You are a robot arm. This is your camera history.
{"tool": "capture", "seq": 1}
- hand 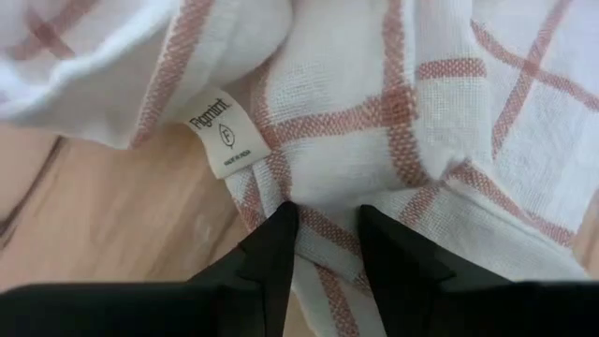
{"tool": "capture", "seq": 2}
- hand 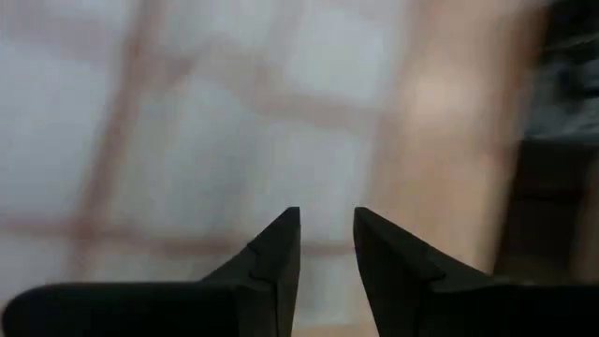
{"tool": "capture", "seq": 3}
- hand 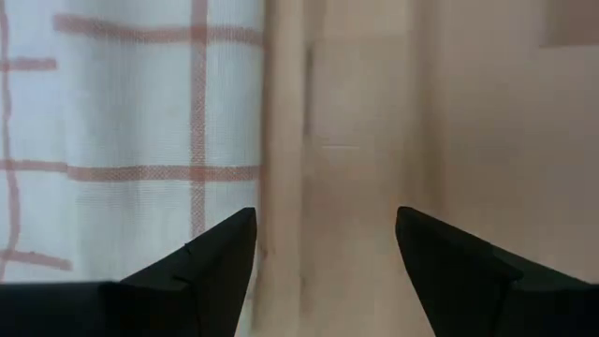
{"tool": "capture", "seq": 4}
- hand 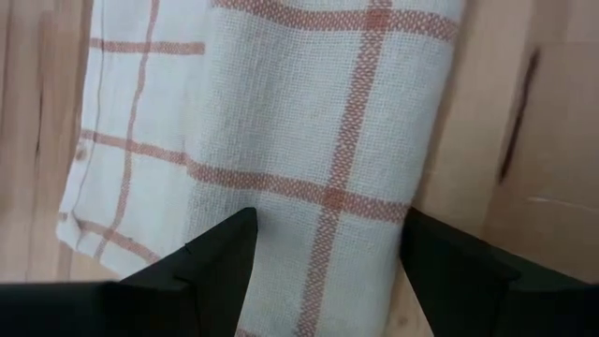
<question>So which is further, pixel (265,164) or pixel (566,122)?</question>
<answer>pixel (265,164)</answer>
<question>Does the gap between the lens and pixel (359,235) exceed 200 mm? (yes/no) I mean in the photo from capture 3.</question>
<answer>no</answer>
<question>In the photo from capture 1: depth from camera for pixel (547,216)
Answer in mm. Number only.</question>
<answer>113</answer>
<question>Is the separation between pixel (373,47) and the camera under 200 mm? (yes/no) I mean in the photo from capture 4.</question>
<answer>yes</answer>
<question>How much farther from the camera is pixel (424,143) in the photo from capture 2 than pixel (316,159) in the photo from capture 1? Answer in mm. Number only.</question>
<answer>124</answer>
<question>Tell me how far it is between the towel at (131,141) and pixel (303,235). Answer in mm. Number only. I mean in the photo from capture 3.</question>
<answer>95</answer>
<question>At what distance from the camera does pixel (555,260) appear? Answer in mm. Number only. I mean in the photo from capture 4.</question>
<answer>80</answer>
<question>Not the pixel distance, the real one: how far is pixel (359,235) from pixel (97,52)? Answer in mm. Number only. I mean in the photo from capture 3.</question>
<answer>149</answer>
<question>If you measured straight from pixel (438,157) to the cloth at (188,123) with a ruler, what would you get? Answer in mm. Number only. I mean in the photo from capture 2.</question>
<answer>191</answer>
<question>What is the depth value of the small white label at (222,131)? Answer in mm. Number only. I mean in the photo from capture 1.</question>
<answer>105</answer>
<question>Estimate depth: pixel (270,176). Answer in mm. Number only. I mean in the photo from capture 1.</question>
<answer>108</answer>
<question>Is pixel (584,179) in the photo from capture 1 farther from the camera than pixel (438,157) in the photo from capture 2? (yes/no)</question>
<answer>no</answer>
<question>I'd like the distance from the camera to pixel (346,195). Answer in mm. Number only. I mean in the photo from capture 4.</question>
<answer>99</answer>
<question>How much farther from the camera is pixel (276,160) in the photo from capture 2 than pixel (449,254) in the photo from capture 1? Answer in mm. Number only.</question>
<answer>83</answer>
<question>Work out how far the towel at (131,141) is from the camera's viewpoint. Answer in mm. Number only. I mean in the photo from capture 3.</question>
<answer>145</answer>
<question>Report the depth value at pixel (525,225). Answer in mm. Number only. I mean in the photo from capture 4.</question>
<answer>83</answer>
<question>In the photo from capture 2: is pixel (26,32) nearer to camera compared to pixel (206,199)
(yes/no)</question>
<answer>yes</answer>
